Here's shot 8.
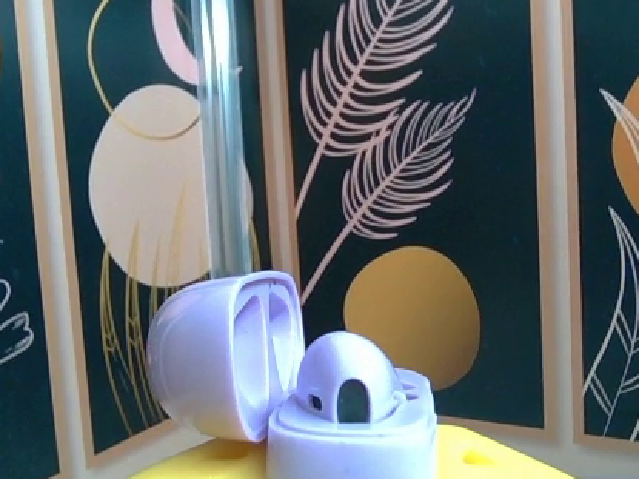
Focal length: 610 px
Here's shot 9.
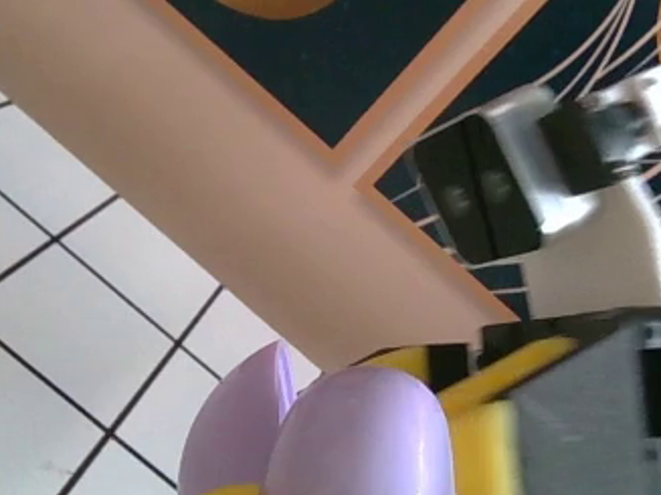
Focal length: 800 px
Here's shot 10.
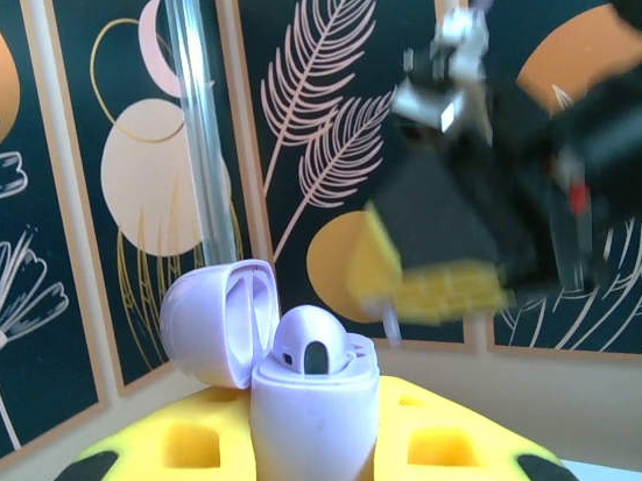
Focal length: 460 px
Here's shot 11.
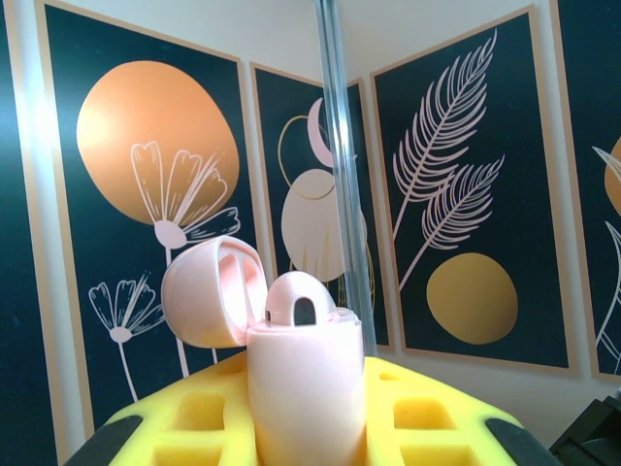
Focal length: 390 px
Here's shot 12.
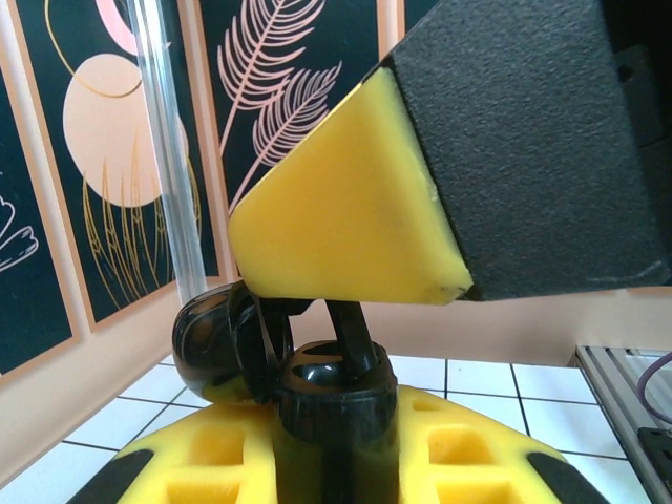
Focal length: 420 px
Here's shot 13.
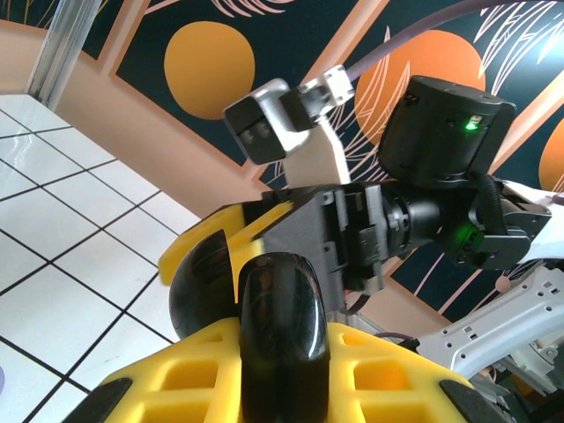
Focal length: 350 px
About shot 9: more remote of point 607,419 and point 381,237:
point 381,237
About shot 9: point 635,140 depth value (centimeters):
20
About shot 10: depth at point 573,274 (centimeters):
18
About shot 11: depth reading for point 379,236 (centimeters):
88
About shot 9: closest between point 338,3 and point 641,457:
point 641,457
